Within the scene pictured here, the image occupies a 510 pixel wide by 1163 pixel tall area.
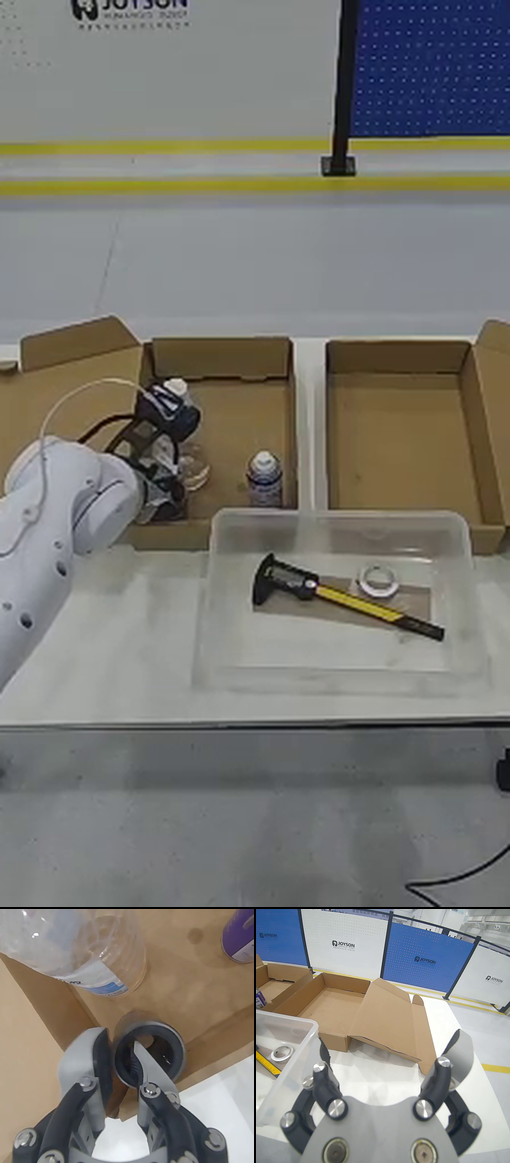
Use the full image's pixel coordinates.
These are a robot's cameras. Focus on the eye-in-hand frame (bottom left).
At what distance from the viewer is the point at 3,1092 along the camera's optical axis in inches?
7.49

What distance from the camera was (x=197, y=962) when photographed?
17.5 centimetres

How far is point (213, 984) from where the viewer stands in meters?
0.175

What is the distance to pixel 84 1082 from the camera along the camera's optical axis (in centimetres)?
9.4

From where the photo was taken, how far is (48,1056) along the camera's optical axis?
14.9cm

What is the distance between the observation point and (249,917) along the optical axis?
11.1 cm

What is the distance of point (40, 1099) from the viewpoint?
16.6 cm

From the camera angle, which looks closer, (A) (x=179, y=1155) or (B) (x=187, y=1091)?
(A) (x=179, y=1155)

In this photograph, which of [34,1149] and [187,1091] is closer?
[34,1149]

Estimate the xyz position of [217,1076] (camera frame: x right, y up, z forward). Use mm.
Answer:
(92, -41, 186)

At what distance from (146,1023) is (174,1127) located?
7.0 cm

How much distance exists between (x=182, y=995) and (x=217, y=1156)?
145 millimetres

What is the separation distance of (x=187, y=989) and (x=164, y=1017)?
0.035 m

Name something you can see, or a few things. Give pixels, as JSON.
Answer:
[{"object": "clear plastic bottle", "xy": [49, 919]}]

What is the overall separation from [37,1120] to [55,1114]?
126mm

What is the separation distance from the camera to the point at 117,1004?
19.4 centimetres

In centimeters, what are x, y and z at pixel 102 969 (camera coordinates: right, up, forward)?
(-1.3, 3.3, 9.1)

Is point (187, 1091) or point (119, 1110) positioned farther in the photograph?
point (187, 1091)
